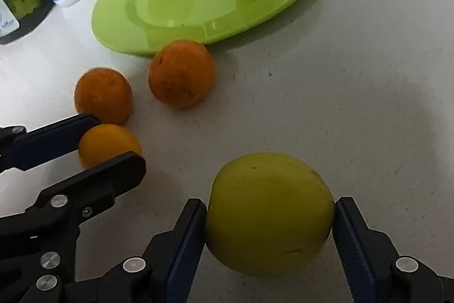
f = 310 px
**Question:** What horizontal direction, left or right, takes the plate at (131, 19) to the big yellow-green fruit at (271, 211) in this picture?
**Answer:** right

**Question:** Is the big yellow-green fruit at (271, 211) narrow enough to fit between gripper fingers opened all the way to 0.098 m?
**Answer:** yes

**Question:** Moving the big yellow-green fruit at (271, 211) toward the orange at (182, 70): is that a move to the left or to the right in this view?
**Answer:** left

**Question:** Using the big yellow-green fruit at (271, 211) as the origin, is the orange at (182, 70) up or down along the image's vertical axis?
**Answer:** up

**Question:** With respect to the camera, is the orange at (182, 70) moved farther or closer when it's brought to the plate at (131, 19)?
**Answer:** farther

